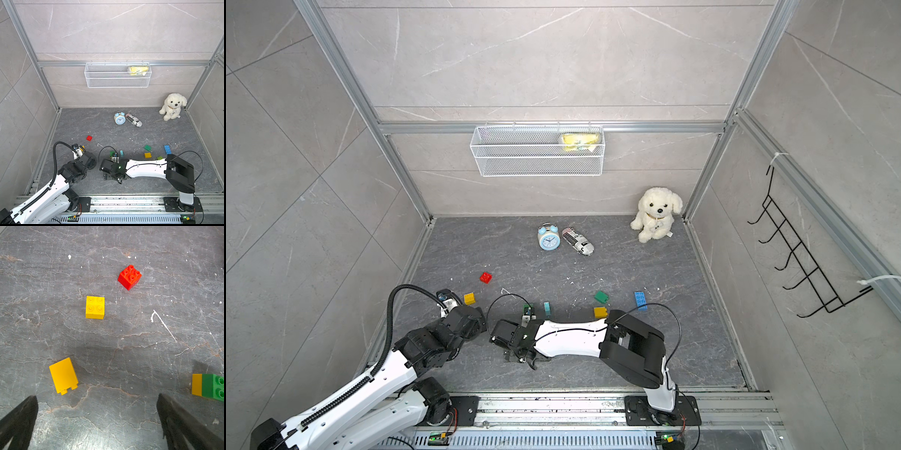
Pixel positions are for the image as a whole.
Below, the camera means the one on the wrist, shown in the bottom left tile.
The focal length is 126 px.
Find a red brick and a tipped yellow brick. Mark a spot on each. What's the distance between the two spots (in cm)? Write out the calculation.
Red brick: at (130, 276), depth ≈ 23.5 cm
Tipped yellow brick: at (62, 376), depth ≈ 18.1 cm
Offset in the image plane ≈ 19.3 cm
Depth offset = 23.5 − 18.1 = 5.4 cm
Straight-line distance = √(offset in the image plane² + depth offset²) = √(19.3² + 5.4²) = 20.0 cm
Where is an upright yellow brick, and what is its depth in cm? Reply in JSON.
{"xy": [94, 307], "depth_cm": 21.3}
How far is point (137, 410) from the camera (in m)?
0.19
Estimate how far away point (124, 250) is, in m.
0.28
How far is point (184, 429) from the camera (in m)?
0.07
